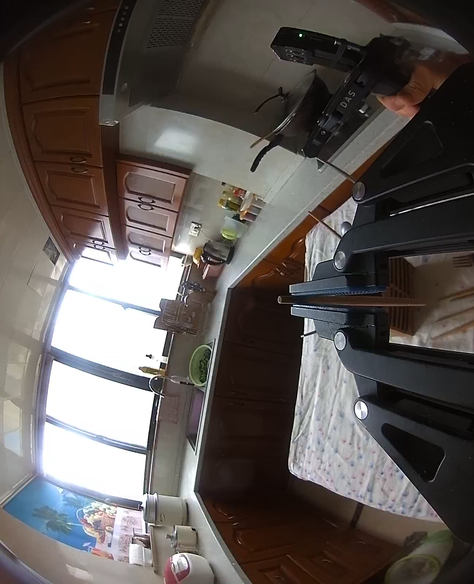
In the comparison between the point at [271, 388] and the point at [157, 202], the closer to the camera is the point at [157, 202].
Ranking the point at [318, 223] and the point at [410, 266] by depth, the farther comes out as the point at [318, 223].
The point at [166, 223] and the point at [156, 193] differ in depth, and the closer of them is the point at [156, 193].
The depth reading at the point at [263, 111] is 81.8 centimeters.
